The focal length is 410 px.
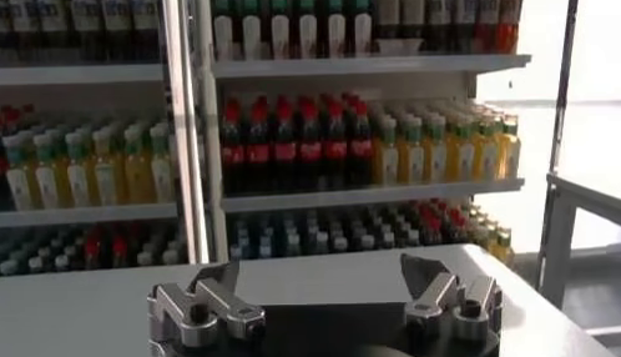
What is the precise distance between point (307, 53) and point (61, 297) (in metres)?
0.815

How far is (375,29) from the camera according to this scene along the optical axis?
1123 millimetres

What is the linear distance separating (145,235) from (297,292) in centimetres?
89.7

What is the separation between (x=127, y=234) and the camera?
122.4cm

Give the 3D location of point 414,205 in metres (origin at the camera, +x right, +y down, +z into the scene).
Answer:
(0.345, 0.089, 1.370)

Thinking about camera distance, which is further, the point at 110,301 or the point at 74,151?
the point at 74,151

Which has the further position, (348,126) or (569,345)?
(348,126)

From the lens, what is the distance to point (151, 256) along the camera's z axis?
1.161 m

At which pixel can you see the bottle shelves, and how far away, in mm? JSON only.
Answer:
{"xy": [319, 119], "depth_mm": 1154}

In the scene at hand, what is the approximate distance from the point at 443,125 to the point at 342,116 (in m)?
0.281

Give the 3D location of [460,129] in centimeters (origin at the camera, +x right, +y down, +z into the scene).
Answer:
(42.1, -13.8, 115.6)

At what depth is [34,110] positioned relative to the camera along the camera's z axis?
1276 millimetres

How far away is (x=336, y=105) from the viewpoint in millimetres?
1179

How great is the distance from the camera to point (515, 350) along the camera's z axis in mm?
409

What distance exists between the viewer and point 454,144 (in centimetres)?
116.1

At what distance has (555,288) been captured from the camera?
1097 mm

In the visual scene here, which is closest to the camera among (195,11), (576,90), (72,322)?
(72,322)

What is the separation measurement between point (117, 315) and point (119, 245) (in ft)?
2.396
